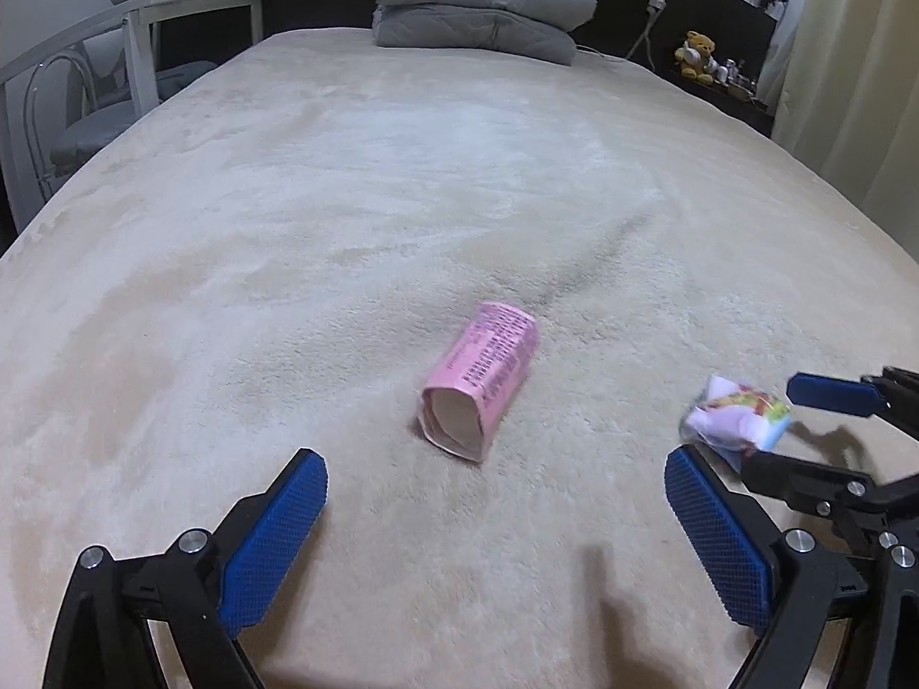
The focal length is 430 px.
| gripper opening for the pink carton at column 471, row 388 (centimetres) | 2.9 |
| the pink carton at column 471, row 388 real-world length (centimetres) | 6.5 |
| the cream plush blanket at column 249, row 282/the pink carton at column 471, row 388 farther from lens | cream plush blanket |
